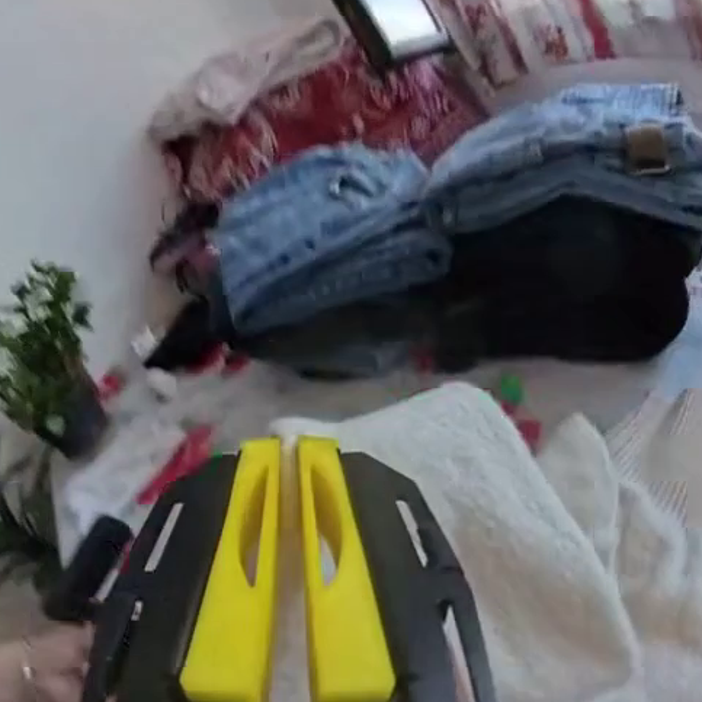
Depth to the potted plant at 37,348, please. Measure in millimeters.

797 millimeters

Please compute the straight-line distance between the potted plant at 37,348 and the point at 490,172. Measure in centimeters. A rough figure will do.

98 centimeters

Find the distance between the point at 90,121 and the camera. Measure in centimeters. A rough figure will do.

111 centimeters

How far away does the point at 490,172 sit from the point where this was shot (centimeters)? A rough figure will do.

40 centimeters

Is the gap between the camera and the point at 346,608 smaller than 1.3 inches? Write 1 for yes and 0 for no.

0

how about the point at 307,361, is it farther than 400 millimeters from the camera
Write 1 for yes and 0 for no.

1

